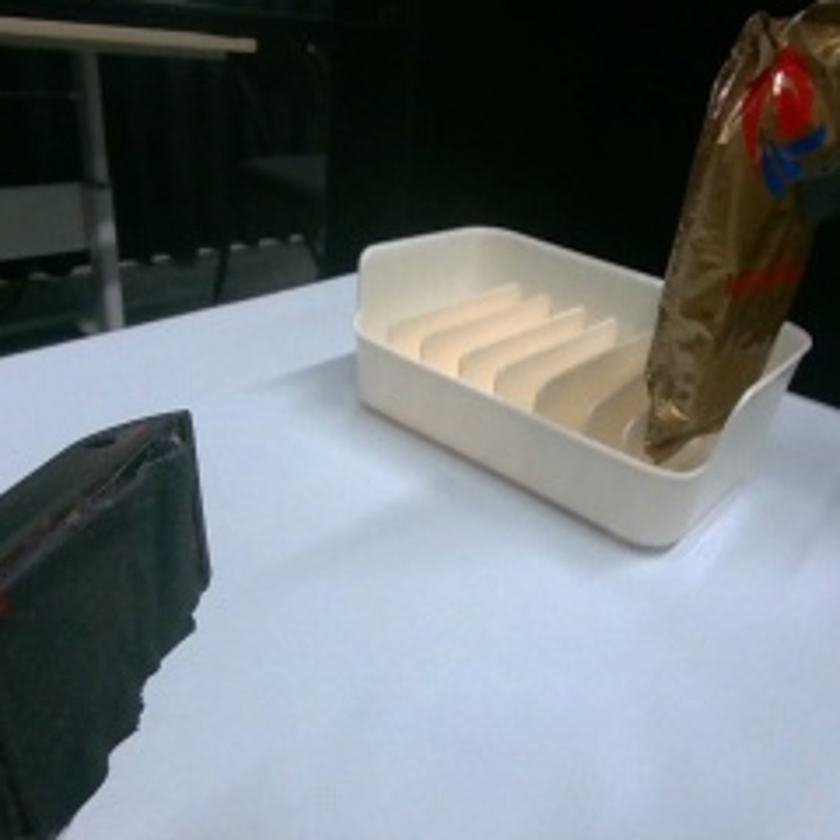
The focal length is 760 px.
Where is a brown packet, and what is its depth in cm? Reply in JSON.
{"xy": [778, 113], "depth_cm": 30.2}
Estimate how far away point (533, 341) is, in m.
0.439
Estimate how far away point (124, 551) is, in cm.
7.1
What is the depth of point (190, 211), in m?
2.393
